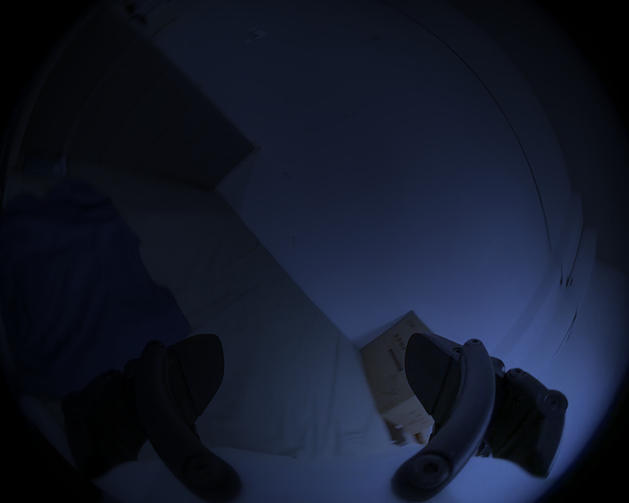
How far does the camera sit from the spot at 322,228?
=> Roughly 43.6 in.
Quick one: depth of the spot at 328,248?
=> It's 44.4 in away.
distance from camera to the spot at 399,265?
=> Looks like 45.0 in.
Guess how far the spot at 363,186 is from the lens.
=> Approximately 41.8 in.
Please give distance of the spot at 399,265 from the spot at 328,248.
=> It's about 19.2 in.
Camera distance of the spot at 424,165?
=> Somewhere near 40.2 in.
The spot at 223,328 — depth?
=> It's about 16.1 in away.
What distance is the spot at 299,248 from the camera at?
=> I'd say 44.5 in.
